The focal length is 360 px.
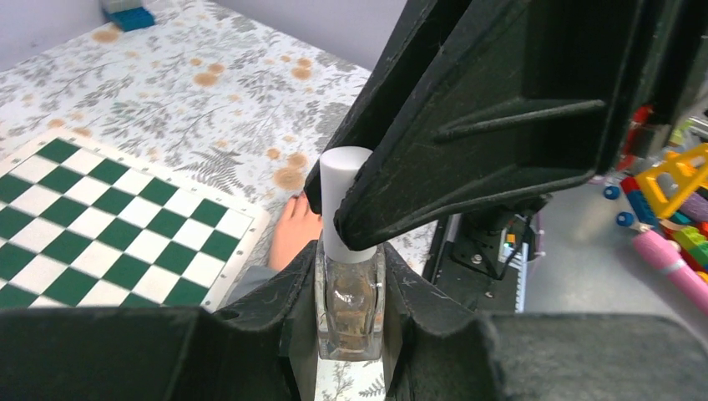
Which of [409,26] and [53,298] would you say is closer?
[409,26]

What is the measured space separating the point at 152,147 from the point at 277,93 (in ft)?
0.79

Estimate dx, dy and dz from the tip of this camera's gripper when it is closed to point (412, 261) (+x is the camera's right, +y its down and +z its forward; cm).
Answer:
(8.2, 6.2, 36.1)

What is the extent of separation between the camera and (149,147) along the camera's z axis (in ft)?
1.71

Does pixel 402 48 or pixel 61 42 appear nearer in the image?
pixel 402 48

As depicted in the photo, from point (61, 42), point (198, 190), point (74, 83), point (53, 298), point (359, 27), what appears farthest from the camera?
point (359, 27)

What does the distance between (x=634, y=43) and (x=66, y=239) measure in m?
0.52

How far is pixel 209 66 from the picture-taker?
66.4 cm

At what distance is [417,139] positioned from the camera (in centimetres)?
8.8

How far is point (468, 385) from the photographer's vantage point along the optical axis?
0.124ft

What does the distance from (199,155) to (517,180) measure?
0.51m

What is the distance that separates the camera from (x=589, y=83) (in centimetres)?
9.5

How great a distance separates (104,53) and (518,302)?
0.79m

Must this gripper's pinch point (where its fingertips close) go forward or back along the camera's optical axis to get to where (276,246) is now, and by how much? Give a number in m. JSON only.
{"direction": "forward", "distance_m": 0.285}

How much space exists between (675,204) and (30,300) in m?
0.91

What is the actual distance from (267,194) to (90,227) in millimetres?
217

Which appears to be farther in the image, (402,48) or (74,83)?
(74,83)

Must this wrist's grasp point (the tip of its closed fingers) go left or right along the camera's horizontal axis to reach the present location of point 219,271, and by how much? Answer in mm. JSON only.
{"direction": "left", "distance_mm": 162}

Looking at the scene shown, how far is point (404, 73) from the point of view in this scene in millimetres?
101

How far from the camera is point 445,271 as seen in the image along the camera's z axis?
0.51 metres

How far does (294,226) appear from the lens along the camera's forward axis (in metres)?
0.45

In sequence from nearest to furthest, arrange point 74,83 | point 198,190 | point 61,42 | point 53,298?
point 53,298 < point 198,190 < point 74,83 < point 61,42

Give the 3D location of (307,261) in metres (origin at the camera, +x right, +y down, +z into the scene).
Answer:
(-0.016, 0.018, 0.117)

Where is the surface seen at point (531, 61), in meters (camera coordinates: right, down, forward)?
(0.045, -0.037, 0.091)

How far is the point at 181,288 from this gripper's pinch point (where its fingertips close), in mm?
336

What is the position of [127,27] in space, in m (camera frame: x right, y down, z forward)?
(-0.429, -0.332, 0.666)

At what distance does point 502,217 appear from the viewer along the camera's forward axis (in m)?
0.54
